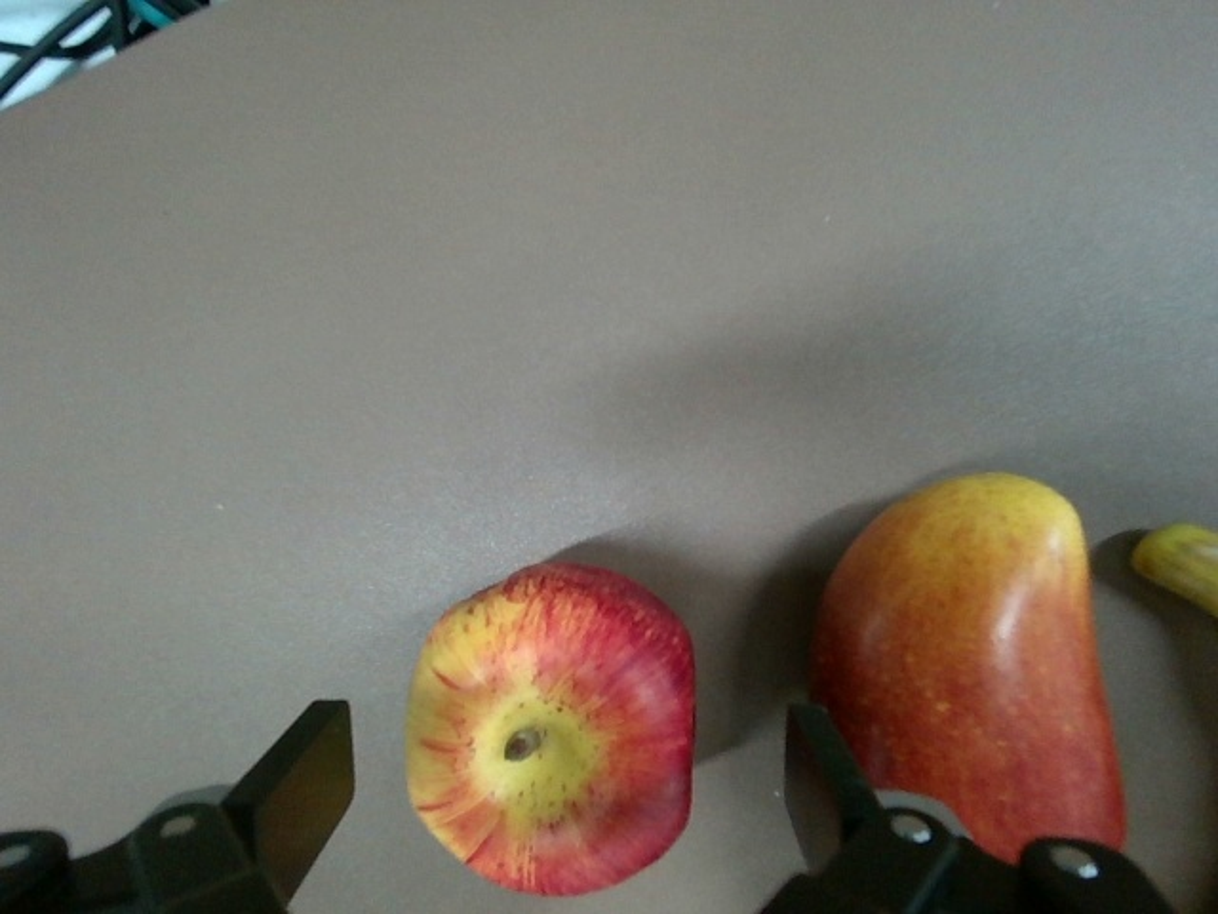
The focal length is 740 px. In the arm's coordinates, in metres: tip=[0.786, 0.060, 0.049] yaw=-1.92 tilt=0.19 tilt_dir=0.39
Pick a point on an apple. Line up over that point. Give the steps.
Apple: pixel (552, 686)
Spot straight below the gripper: (568, 744)
Offset right in the picture ≈ 0.000 m
Offset up in the picture ≈ 0.016 m
Picture right, in the arm's axes = (cos(yaw), sin(yaw)) = (cos(-1.92), sin(-1.92)) = (-0.342, -0.940)
Picture up, in the arm's axes = (-sin(yaw), cos(yaw)) = (0.940, -0.342)
Move = offset right × picture right + offset up × picture up = 0.000 × (-0.342, -0.940) + 0.016 × (0.940, -0.342) = (0.015, -0.005) m
Goal = tip + move = (0.786, 0.060) + (0.015, -0.005) = (0.801, 0.055) m
Distance to move = √(0.015² + (-0.005)²) = 0.016 m
Lined up already (within 0.02 m)? 0.016 < 0.02, so yes
